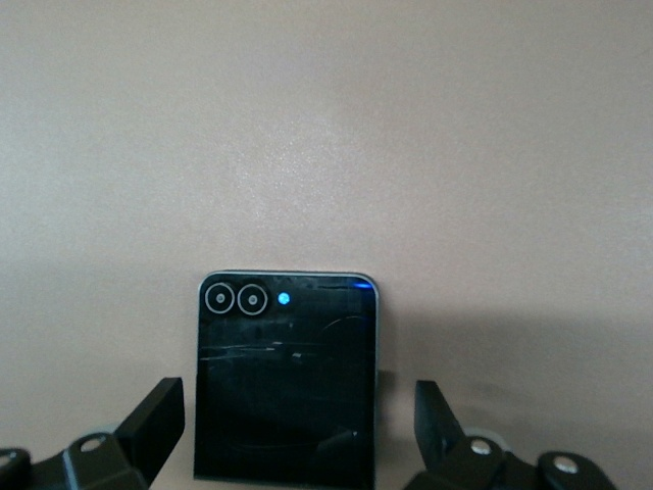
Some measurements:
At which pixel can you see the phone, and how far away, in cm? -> (x=285, y=378), 15 centimeters
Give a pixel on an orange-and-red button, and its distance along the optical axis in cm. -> orange-and-red button not visible
